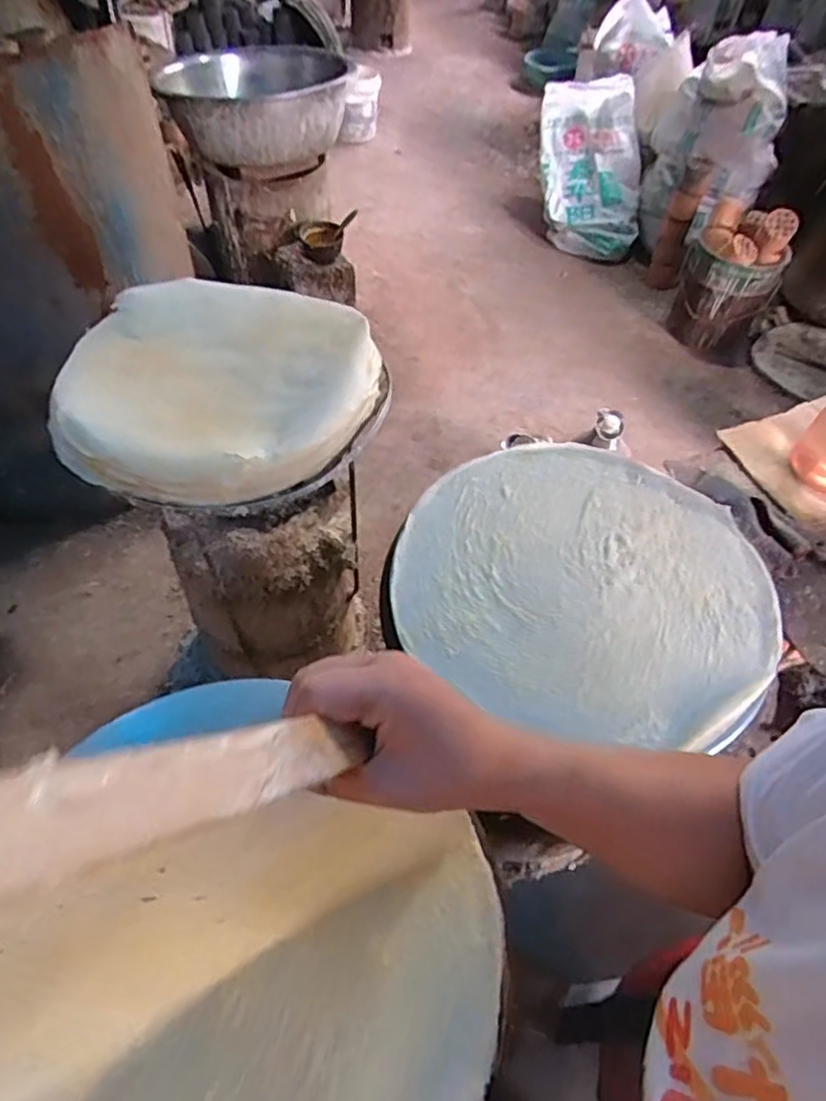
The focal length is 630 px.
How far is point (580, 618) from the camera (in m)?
0.630
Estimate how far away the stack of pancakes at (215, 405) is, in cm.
75.3
